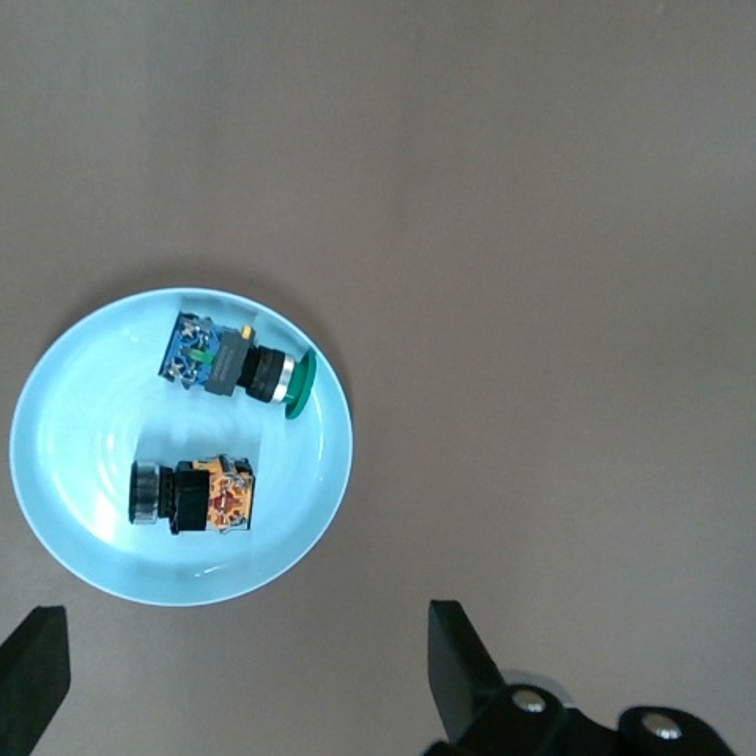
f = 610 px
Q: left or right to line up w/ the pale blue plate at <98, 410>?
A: Left
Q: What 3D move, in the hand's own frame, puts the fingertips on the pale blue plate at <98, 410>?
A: 0.096 m to the left, 0.033 m up and 0.176 m forward
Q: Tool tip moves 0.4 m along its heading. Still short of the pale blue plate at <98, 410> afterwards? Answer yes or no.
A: No
